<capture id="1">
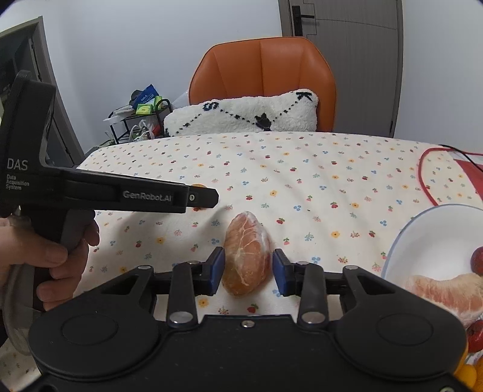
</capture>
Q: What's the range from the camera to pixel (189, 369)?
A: About 38 millimetres.
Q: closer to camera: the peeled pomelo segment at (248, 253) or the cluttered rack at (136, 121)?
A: The peeled pomelo segment.
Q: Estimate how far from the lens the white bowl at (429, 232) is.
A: About 133 millimetres.
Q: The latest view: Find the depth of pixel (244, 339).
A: About 49 millimetres.
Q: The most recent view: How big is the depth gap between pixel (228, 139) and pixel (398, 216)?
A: About 166 millimetres.
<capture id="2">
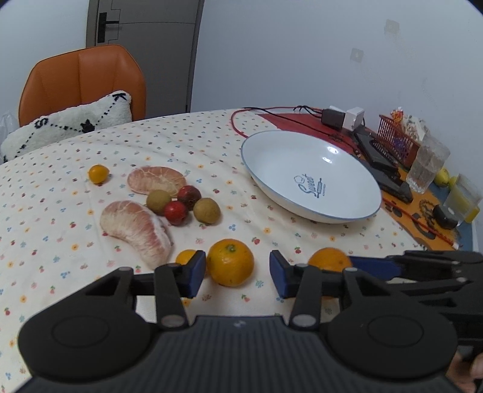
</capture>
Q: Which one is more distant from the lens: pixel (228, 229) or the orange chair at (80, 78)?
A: The orange chair at (80, 78).
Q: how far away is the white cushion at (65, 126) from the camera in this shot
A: About 500 millimetres.
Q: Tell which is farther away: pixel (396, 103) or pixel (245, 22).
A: Pixel (245, 22).
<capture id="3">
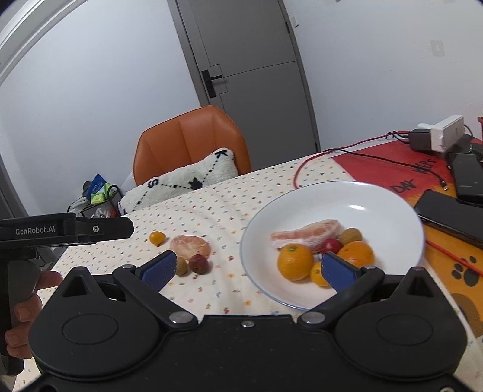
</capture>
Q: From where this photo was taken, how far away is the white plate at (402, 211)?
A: About 221 millimetres.
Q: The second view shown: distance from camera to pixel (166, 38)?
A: About 1316 millimetres.
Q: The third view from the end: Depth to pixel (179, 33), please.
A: About 1350 millimetres.
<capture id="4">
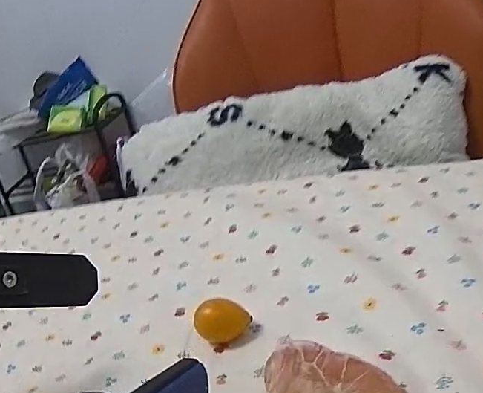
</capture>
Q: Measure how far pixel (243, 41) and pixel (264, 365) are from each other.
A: About 634 millimetres.
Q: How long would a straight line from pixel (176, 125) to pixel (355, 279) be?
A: About 514 millimetres.
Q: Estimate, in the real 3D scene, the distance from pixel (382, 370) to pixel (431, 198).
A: About 156 millimetres.
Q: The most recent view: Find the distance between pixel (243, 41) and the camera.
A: About 814 millimetres.
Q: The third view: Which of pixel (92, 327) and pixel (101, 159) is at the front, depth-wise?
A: Pixel (92, 327).
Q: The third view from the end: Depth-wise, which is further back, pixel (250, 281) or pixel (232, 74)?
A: Pixel (232, 74).
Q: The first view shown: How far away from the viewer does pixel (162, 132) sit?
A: About 1757 millimetres.
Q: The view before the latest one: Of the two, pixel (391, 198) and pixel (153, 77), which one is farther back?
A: Pixel (153, 77).
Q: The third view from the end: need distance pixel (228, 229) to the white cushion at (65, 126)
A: About 632 millimetres.
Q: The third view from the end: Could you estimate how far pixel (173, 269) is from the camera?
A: About 108 millimetres.
